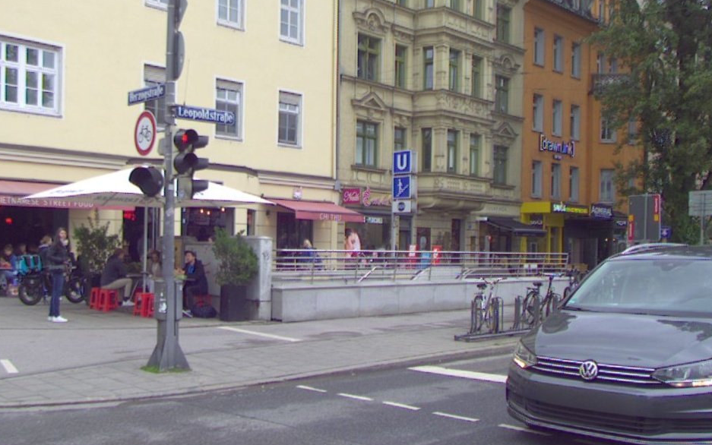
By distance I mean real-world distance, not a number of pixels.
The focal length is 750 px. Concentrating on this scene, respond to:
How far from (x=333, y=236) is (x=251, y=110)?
5862mm

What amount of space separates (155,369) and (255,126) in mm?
17759

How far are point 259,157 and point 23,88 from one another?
28.4ft

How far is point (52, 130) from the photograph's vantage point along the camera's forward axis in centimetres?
2038

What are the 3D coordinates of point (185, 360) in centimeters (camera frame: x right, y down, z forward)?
(-216, 168, 932)

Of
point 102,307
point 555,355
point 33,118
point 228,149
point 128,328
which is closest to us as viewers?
point 555,355

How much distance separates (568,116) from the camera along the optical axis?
140ft

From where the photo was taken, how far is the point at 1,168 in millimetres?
19178

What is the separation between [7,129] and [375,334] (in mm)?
12325

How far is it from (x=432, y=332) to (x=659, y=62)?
23268 millimetres

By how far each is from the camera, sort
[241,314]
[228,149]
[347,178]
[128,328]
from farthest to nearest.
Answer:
1. [347,178]
2. [228,149]
3. [241,314]
4. [128,328]

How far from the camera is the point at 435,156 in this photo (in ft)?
106

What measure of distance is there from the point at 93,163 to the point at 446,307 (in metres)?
10.7

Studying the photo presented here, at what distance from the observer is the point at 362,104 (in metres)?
30.2

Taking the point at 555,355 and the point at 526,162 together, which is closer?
the point at 555,355

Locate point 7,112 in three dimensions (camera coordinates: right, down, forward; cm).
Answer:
(-941, -291, 1946)

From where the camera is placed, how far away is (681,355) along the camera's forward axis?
570 cm

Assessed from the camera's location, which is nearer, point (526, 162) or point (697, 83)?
point (697, 83)

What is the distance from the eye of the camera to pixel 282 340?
11.9 m

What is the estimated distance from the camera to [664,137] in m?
34.9

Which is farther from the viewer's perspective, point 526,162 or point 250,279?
point 526,162

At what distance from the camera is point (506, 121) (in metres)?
38.0

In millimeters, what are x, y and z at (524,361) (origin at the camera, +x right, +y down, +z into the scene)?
(1380, 1113, 6506)
